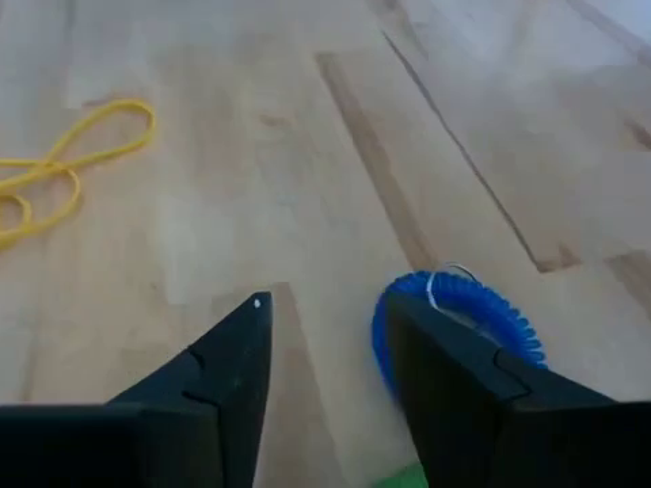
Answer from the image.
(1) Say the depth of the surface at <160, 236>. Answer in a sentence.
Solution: The surface at <160, 236> sits about 17.3 cm away.
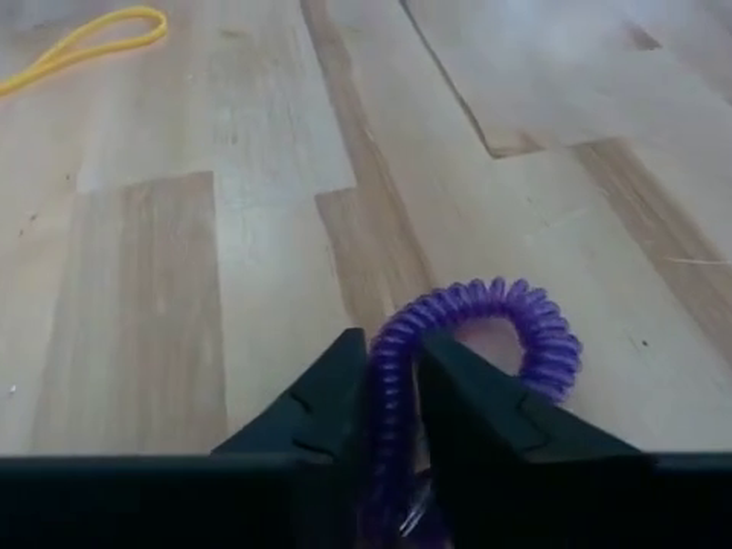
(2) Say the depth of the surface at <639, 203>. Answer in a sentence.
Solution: The surface at <639, 203> sits about 16.6 cm away.
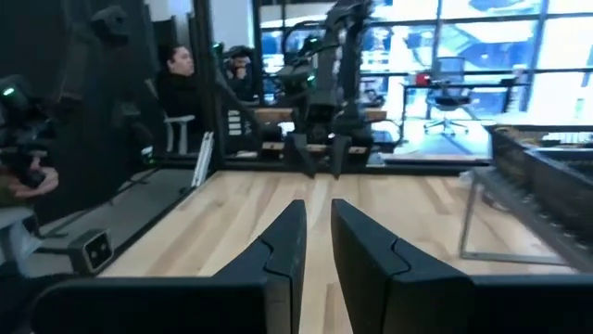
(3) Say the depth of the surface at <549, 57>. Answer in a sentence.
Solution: The surface at <549, 57> sits about 327.5 cm away.
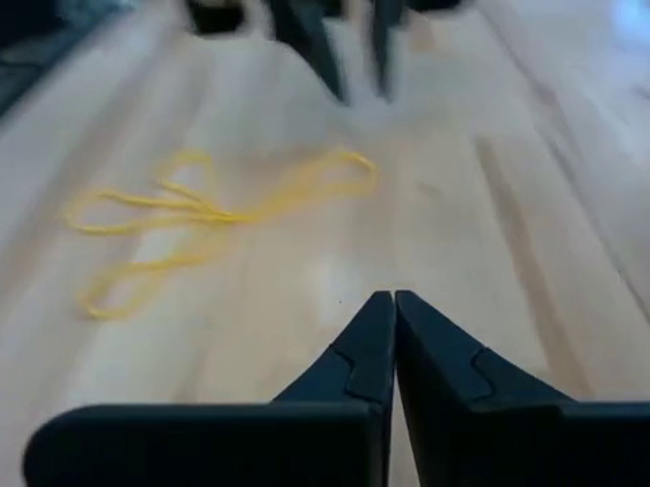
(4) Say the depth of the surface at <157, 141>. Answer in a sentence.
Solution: The surface at <157, 141> sits about 29.9 cm away.
